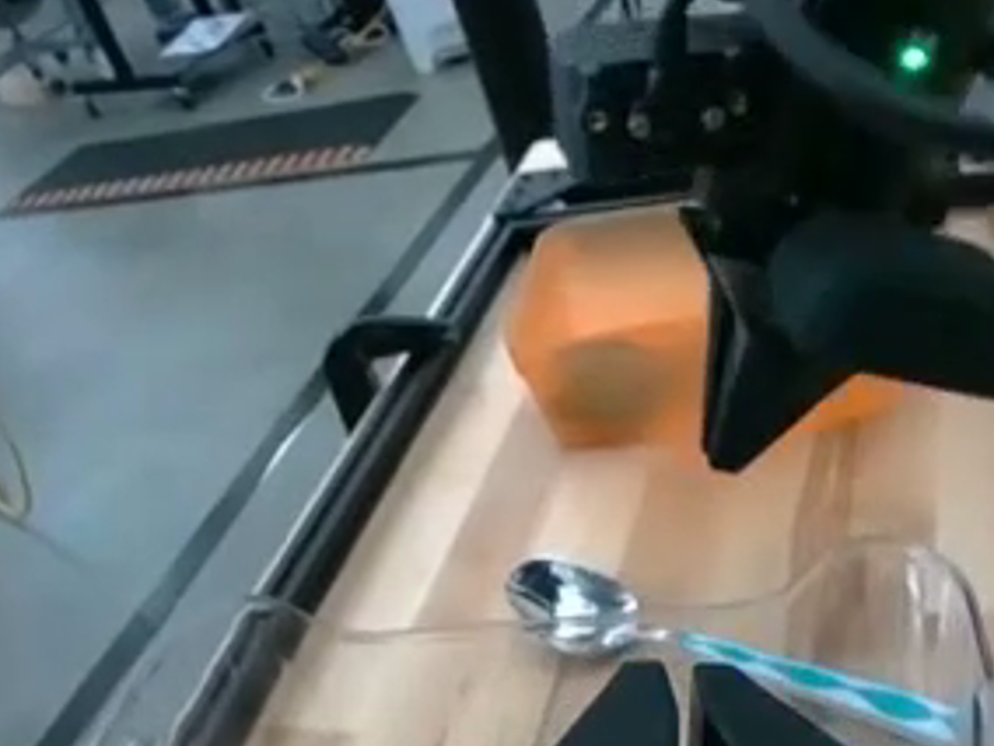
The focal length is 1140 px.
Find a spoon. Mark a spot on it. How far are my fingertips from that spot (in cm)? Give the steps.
Where the fingertips would meet: at (682, 709), depth ≈ 11.0 cm
Spoon: at (572, 600), depth ≈ 46.2 cm
Ahead = object depth - fingertip depth = 46.2 - 11.0 = 35.2 cm
Right of the fingertips ≈ -1.2 cm
Down from the fingertips ≈ 1.7 cm
Distance = √(ahead² + right² + down²) = √(35.2² + (-1.2)² + 1.7²) = 35.3 cm
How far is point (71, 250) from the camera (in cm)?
349.2
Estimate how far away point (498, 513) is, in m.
0.550
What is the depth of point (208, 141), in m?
3.923
